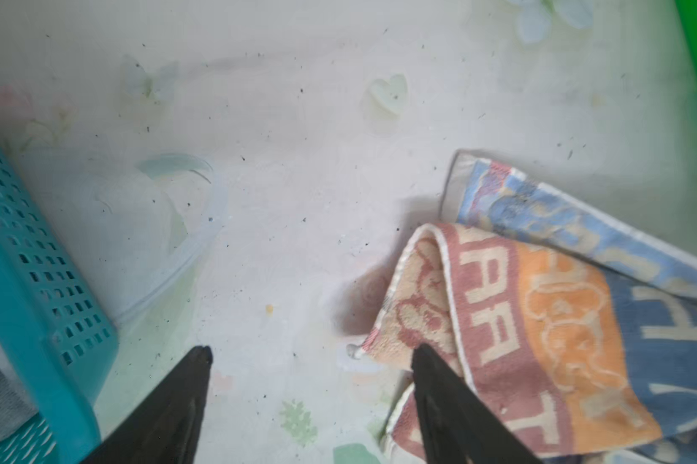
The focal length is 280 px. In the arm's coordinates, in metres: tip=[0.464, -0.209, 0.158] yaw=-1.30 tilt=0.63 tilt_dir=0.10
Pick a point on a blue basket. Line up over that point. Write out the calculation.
Blue basket: pixel (14, 268)
Where the gripper would land: (288, 299)
Offset right in the image: about -0.111 m
Offset up in the image: about 0.029 m
Image right, in the arm's axes = (cos(yaw), sin(yaw)) = (cos(-1.30), sin(-1.30)) = (0.267, -0.964)
Image up, in the arm's axes = (-sin(yaw), cos(yaw)) = (0.964, 0.267)
Move = offset right * image right + offset up * image up = -0.111 * (0.267, -0.964) + 0.029 * (0.964, 0.267) = (-0.002, 0.115) m
New position = tip + move = (0.464, -0.209) + (-0.002, 0.115) = (0.462, -0.094) m
Length of the move = sqrt((-0.002)^2 + 0.115^2) = 0.115 m
Lined up already (within 0.02 m)? 0.115 >= 0.02, so no
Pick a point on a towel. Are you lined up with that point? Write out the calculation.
Towel: pixel (571, 315)
Where the gripper would land: (288, 299)
Offset right in the image: about 0.226 m
Offset up in the image: about -0.014 m
Image right, in the arm's axes = (cos(yaw), sin(yaw)) = (cos(-1.30), sin(-1.30)) = (0.267, -0.964)
Image up, in the arm's axes = (-sin(yaw), cos(yaw)) = (0.964, 0.267)
Move = offset right * image right + offset up * image up = 0.226 * (0.267, -0.964) + (-0.014) * (0.964, 0.267) = (0.047, -0.222) m
New position = tip + move = (0.464, -0.209) + (0.047, -0.222) = (0.511, -0.431) m
Length of the move = sqrt(0.047^2 + (-0.222)^2) = 0.227 m
Lined up (within 0.02 m)? 0.227 >= 0.02, so no
